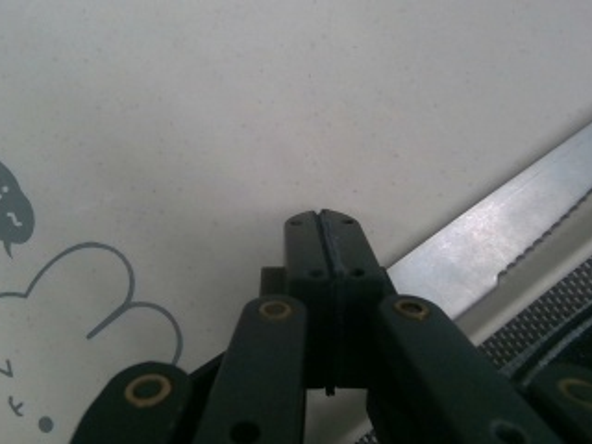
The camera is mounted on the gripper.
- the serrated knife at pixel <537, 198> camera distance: 11.0 centimeters
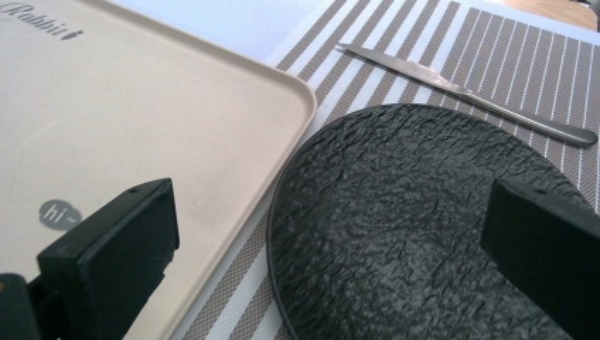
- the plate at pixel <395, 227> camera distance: 19.9 centimeters
